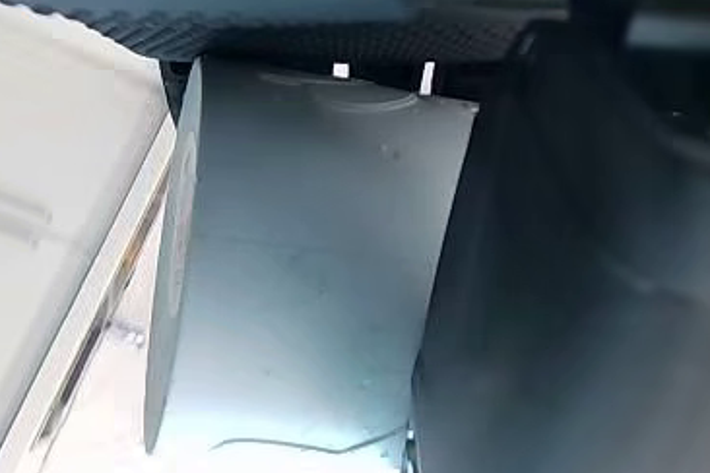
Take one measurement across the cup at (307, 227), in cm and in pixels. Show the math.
Actual span ≈ 5.7 cm
Edge pixels: (271, 445), (333, 78)
Apparent span = √((333 − 271)² + (445 − 78)²) = 372 px
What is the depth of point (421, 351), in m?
0.08
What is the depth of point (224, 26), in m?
0.08
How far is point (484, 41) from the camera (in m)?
0.07
